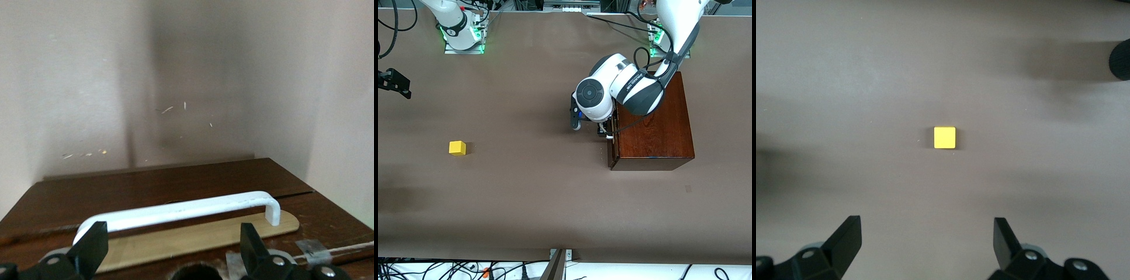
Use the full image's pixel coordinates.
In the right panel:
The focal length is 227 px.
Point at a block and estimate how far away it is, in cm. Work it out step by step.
Position in the image: (945, 137)
Endpoints: (945, 126), (945, 149)
Apparent size = 149 - 126 = 23 px
Real size ≈ 5.4 cm
Distance = focal length × real size / apparent size = 227 × 5.4 / 23 = 53.3 cm
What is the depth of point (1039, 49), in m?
0.552
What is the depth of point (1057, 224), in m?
0.604
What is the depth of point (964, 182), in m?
0.597
